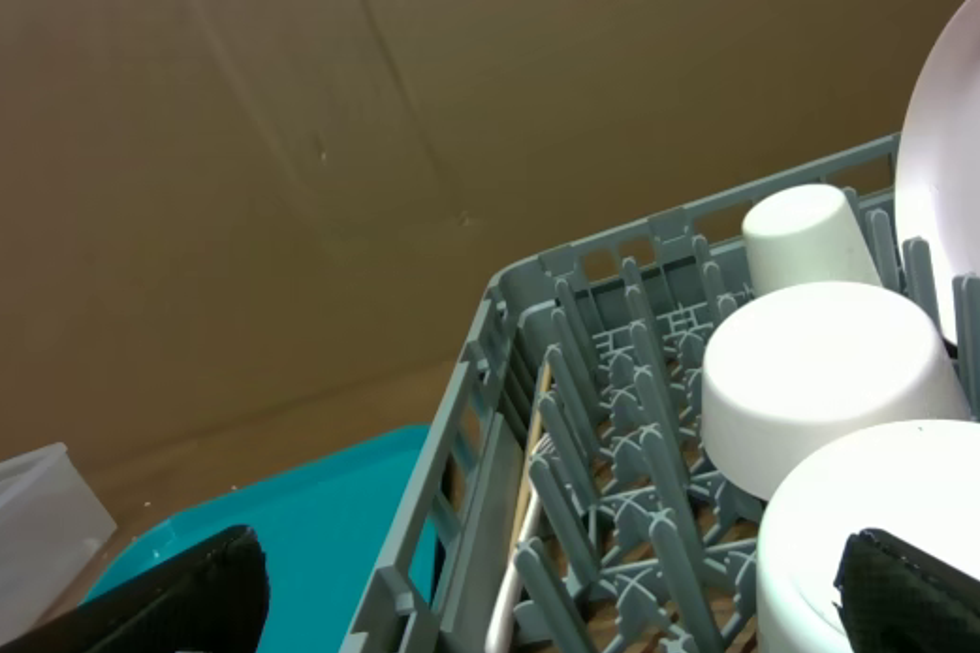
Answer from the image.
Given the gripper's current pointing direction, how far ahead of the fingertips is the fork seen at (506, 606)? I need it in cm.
13.6 cm.
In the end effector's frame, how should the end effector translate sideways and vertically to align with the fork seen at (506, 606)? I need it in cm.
2.3 cm left; 16.4 cm down.
